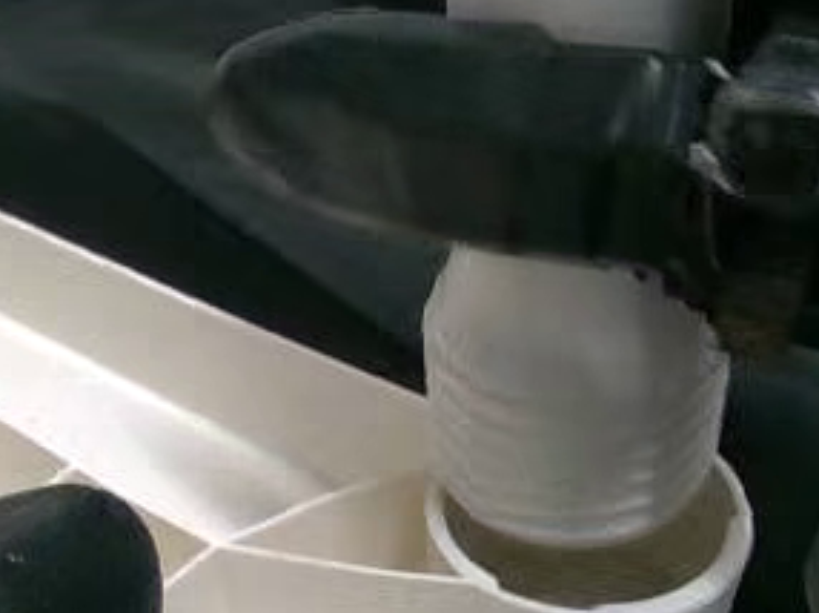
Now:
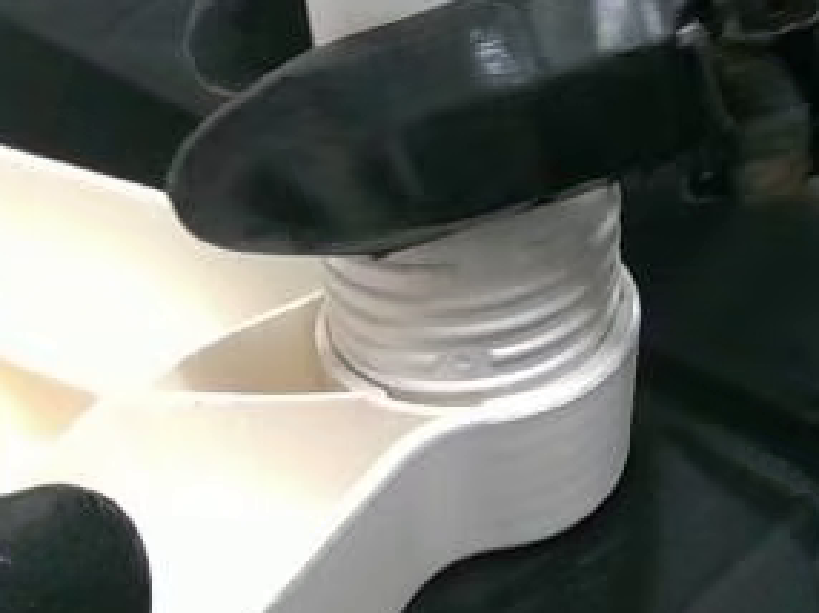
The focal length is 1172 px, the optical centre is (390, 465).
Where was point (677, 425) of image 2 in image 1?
out of view
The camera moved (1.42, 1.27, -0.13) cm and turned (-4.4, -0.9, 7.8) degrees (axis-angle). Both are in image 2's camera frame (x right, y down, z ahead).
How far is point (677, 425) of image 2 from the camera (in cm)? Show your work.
In image 1: out of view, so can't triangulate
Depth: about 18.8 cm
